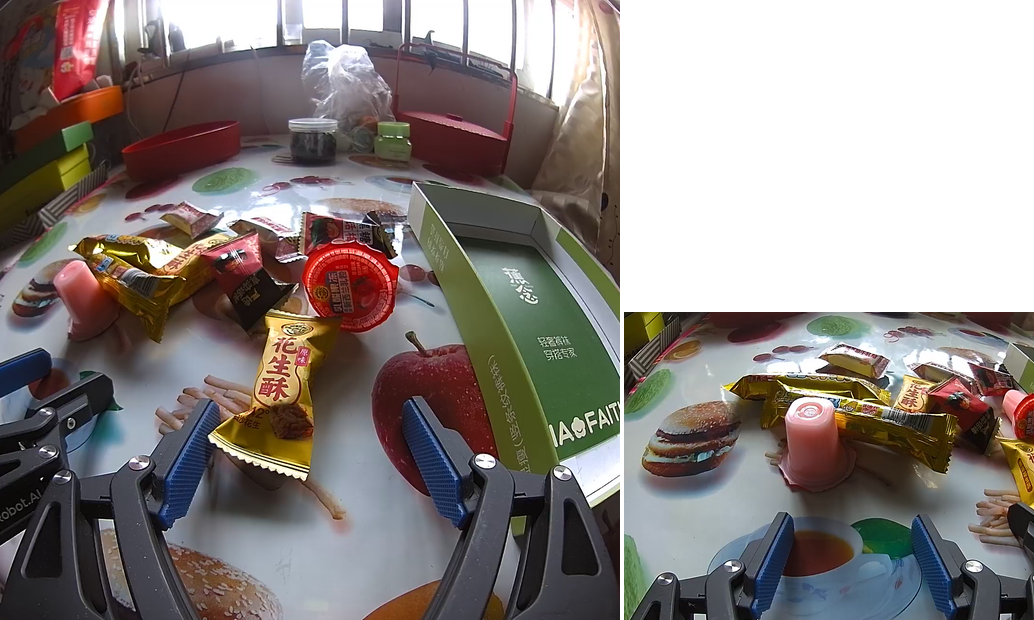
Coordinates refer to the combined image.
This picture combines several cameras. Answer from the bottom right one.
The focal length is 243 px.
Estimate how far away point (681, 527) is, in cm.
11.8
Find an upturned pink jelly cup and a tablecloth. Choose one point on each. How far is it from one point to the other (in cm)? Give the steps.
Upturned pink jelly cup: pixel (811, 444), depth ≈ 12.4 cm
Tablecloth: pixel (695, 508), depth ≈ 12.7 cm
Difference across the image ≈ 8.6 cm
Depth difference = 12.7 - 12.4 = 0.3 cm
Total distance = √(difference across the image² + depth difference²) = √(8.6² + 0.3²) = 8.6 cm
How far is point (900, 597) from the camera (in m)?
0.101
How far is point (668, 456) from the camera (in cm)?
15.2
